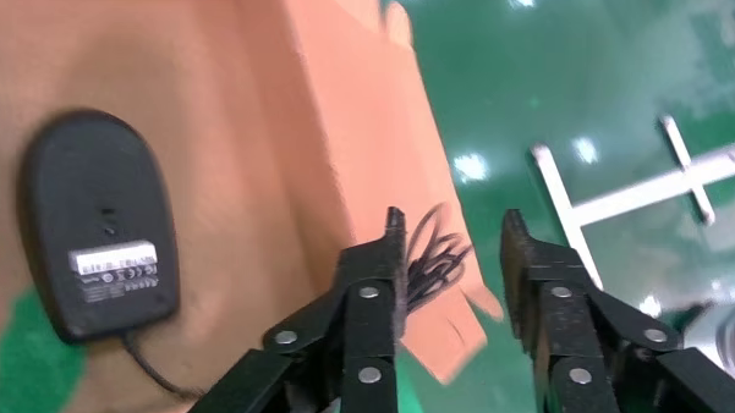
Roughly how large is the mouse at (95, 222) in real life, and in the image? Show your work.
Real size ≈ 11.8 cm
Edges: (70, 113), (122, 339)
Apparent size = √((122 − 70)² + (339 − 113)²) = 232 px
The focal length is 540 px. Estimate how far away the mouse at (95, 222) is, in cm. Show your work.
Depth = focal length × real size / apparent size = 540 × 11.8 / 232 = 27.5 cm
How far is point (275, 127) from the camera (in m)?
0.343
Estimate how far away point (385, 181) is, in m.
0.382
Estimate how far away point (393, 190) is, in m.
0.383
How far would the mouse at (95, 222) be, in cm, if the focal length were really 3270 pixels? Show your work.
Depth = focal length × real size / apparent size = 3270 × 11.8 / 232 = 166.3 cm
